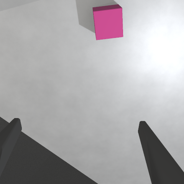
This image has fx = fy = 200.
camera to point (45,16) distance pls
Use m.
It's 0.351 metres away.
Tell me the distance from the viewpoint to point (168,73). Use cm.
41.4 centimetres.
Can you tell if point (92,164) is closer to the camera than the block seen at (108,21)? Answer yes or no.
No.
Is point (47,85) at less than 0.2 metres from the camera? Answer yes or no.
No.
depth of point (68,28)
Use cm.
Maybe 36.2 centimetres.
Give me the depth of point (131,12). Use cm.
The camera is 35.1 centimetres from point (131,12).
